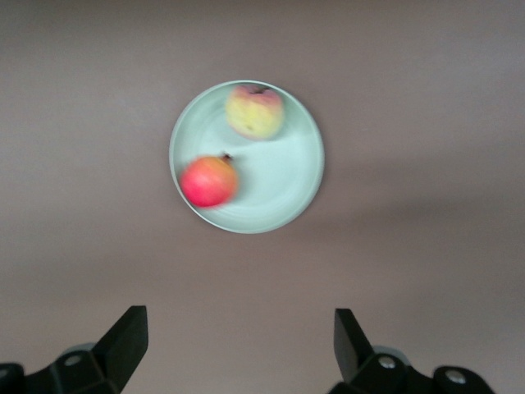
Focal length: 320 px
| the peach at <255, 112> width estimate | 8 cm. |
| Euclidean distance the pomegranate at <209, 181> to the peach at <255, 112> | 11 cm. |
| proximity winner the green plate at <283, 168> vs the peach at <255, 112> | The peach. |
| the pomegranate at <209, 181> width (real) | 8 cm. |
